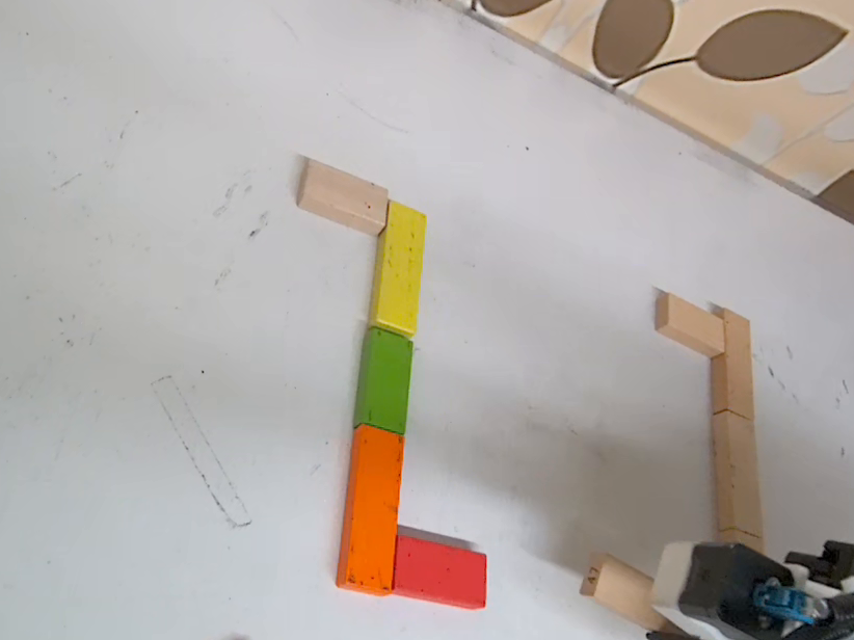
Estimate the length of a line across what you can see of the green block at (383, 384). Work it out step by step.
True span ≈ 6.0 cm
Edge pixels: (379, 427), (389, 330)
Span in pixels = √((389 - 379)² + (427 - 330)²) = 98 px
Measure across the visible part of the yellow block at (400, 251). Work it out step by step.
True span ≈ 8.7 cm
Edge pixels: (392, 331), (406, 207)
Span in pixels = √((406 - 392)² + (331 - 207)²) = 125 px
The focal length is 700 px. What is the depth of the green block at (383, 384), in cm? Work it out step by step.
Depth = focal length · true span / span in pixels = 700 · 6.0 / 98 = 42.9 cm
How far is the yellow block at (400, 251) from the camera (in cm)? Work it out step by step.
Depth = focal length · true span / span in pixels = 700 · 8.7 / 125 = 48.7 cm
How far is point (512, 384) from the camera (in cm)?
47.9
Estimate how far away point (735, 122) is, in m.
0.666
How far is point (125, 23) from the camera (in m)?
0.451
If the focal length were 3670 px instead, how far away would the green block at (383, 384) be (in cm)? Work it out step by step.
Depth = focal length · true span / span in pixels = 3670 · 6.0 / 98 = 224.7 cm
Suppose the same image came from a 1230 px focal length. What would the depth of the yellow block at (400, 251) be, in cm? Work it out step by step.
Depth = focal length · true span / span in pixels = 1230 · 8.7 / 125 = 85.6 cm
